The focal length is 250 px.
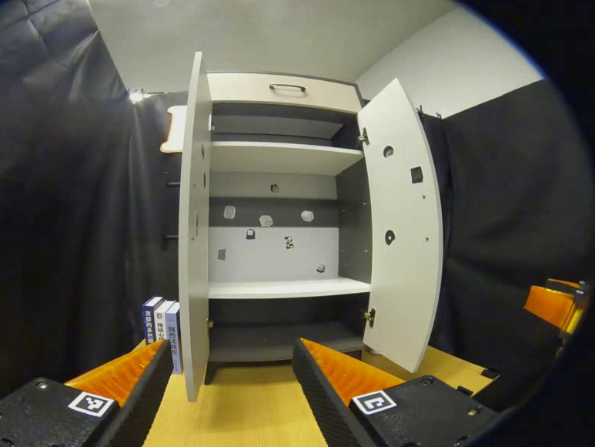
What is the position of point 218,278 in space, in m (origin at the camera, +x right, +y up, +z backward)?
(-0.286, -0.235, -0.861)

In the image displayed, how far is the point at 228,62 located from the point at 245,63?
153 mm

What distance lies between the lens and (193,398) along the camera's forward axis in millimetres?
316

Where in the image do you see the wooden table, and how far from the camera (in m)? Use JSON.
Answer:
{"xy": [240, 416], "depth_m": 0.430}

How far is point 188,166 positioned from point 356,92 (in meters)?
0.68

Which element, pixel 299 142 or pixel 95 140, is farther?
pixel 299 142

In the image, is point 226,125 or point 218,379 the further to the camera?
point 226,125

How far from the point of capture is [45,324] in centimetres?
31.8

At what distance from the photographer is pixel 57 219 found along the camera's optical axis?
41.2cm

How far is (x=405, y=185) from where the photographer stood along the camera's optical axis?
1.752 ft

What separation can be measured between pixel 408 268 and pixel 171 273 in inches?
36.11

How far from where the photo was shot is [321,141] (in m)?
0.97

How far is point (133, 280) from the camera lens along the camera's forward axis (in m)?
0.86

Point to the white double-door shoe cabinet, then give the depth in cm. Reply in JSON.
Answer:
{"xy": [278, 157], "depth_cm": 75.3}

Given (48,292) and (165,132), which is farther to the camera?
(165,132)

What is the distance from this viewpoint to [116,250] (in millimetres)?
788

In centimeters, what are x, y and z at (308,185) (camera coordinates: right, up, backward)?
(4.6, 16.8, -95.7)

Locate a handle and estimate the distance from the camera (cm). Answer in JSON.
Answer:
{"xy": [287, 86], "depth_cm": 67.1}

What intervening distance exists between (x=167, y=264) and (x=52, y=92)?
891 mm

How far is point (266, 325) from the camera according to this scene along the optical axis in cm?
88.1
